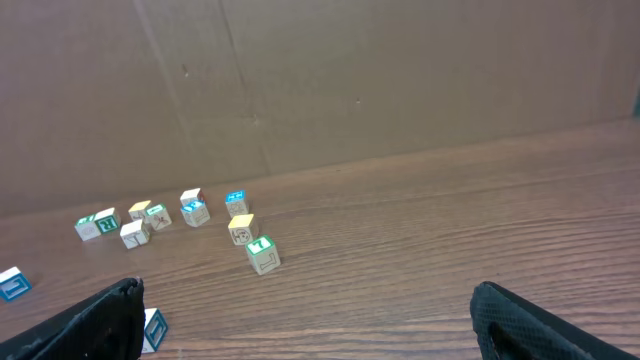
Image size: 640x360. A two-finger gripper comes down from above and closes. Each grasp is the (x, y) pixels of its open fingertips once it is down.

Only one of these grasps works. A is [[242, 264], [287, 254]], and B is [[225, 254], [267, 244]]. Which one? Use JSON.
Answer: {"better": "A", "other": "misses"}

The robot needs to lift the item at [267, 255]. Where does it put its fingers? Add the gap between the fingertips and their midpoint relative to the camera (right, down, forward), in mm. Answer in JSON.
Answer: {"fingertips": [[244, 270], [283, 250]], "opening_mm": 52, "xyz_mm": [-64, 100, 398]}

